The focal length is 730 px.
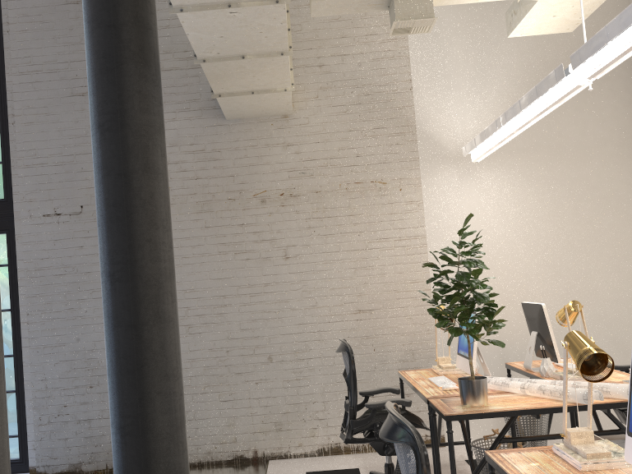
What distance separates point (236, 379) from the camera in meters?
6.32

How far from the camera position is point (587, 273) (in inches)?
253

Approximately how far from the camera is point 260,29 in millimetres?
4272

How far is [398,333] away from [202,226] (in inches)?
76.8

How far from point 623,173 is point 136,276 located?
4.29 metres

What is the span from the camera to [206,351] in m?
6.33

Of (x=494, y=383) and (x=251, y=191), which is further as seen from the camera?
(x=251, y=191)

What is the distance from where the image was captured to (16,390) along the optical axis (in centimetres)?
653

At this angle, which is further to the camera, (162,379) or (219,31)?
(162,379)

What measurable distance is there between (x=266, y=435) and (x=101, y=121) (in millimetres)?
3021

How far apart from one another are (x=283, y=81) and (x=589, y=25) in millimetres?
2986

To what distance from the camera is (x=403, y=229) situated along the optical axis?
6427 mm

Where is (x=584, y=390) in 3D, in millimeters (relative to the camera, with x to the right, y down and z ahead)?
(1406, 806, 3874)

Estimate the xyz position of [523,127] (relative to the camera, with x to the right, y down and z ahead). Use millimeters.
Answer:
(1356, -713, 4829)

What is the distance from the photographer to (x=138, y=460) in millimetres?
4862

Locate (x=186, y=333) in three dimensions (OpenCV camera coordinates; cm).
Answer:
(-113, 84, 633)

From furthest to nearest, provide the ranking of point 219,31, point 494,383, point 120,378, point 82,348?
1. point 82,348
2. point 120,378
3. point 494,383
4. point 219,31

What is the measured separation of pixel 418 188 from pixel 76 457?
381 cm

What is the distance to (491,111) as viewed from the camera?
6506 millimetres

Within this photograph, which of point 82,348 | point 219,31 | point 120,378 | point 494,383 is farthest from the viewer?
point 82,348

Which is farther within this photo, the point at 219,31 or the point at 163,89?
the point at 163,89

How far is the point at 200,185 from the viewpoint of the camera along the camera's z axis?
253 inches

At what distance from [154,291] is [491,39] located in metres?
3.75
